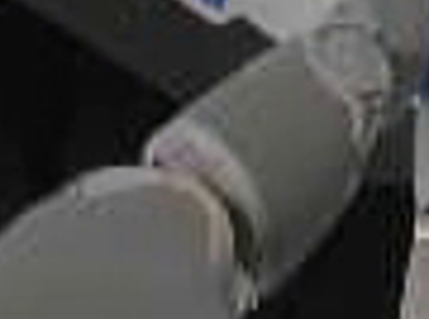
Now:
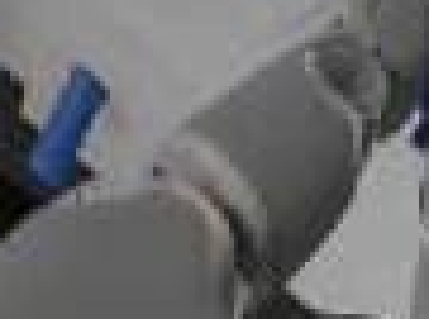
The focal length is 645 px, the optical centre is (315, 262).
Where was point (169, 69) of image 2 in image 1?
out of view
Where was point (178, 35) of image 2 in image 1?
out of view
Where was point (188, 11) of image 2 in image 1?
out of view
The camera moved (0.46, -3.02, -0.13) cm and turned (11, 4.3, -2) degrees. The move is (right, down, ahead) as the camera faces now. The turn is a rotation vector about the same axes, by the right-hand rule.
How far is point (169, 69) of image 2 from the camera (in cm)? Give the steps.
Match in image 1: out of view, so can't triangulate
Depth by eye ≈ 21.9 cm
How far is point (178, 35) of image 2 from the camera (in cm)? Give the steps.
Match in image 1: out of view, so can't triangulate
Depth by eye ≈ 20.1 cm
